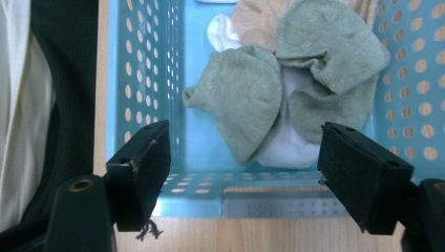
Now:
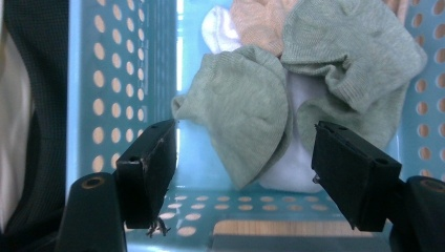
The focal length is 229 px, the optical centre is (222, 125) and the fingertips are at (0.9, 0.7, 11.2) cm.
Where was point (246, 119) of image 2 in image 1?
[248, 101]
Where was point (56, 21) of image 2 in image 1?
[75, 25]
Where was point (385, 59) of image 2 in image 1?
[357, 55]
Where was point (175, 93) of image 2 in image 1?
[184, 87]
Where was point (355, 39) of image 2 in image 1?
[333, 39]
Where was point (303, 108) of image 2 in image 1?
[294, 95]
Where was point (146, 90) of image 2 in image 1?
[159, 84]
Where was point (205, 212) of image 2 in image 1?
[214, 181]
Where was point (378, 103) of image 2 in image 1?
[354, 92]
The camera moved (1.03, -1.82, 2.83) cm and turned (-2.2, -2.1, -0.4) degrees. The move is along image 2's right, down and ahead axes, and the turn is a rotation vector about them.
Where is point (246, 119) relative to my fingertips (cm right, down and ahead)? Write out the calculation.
Same point in image 1: (248, 101)
Lens distortion: small
Corrected for the turn = (248, 101) rotated by (2.2, 2.1, 0.4) degrees = (257, 92)
Parallax in y = 92 − 119 = -27 px
Pixels from centre = 92 − 125 = -33 px
Depth = (focal length × move down − pixels from centre × move ahead) ÷ parallax = (229 × (-1.82) − (-33) × 2.83) ÷ (-27) = (-416.78 − (-93.39)) ÷ (-27) = -323.39 ÷ (-27) = 12.0 cm
Right of the camera = (x − centre x) × depth ÷ focal length = (246 − 222) × 12.0 ÷ 229 = 1.3 cm
Down from the camera = (y − centre y) × depth ÷ focal length = (119 − 125) × 12.0 ÷ 229 = -0.3 cm
From the fingertips = (right, down, depth) − fingertips = (1.3, -0.3, 12.0) − (0.9, 0.7, 11.2) = (0.4, -1.0, 0.8) cm
Would closing now pinch that exact spot? maybe
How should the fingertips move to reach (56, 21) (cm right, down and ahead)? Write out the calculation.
Same point in image 1: (75, 25)
Lens distortion: small
Corrected for the turn = (75, 25) rotated by (2.2, 2.1, 0.4) degrees = (85, 16)
Parallax in x = 85 − 56 = 29 px
Pixels from centre = 85 − 222 = -137 px
Depth = (focal length × move right − pixels from centre × move ahead) ÷ parallax = (229 × 1.03 − (-137) × 2.83) ÷ 29 = (235.87 − (-387.71)) ÷ 29 = 623.58 ÷ 29 = 21.5 cm
Right of the camera ≈ -15.8 cm
Down from the camera ≈ -9.9 cm
From the fingertips = (right, down, depth) − fingertips = (-15.8, -9.9, 21.5) − (0.9, 0.7, 11.2) = (-16.7, -10.6, 10.3) cm
Would closing now pinch that exact spot? no
